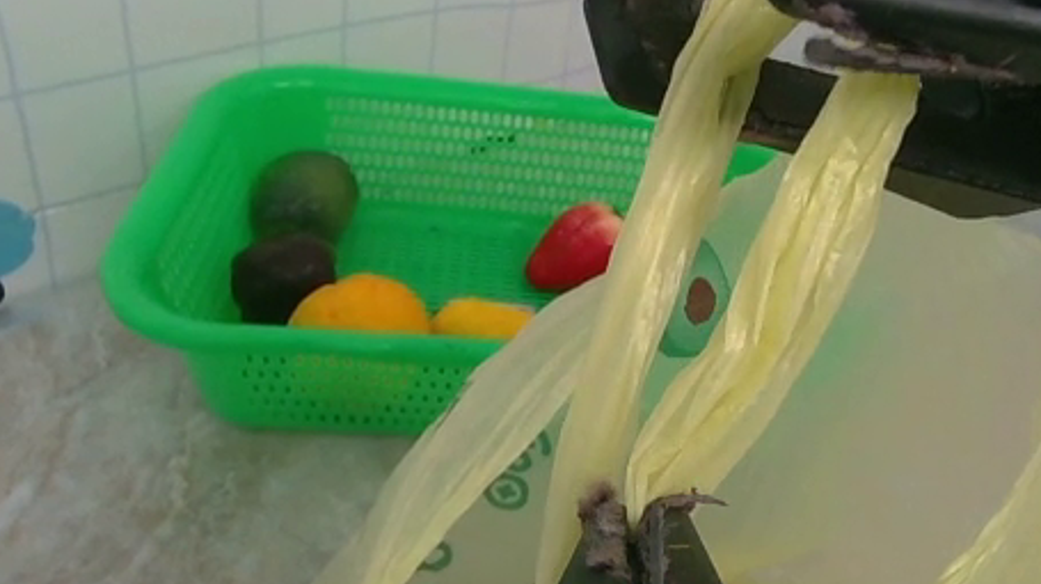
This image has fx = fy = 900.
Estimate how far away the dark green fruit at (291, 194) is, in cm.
53.1
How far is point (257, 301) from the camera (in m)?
0.483
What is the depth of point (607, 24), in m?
0.116
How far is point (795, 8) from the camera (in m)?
0.078
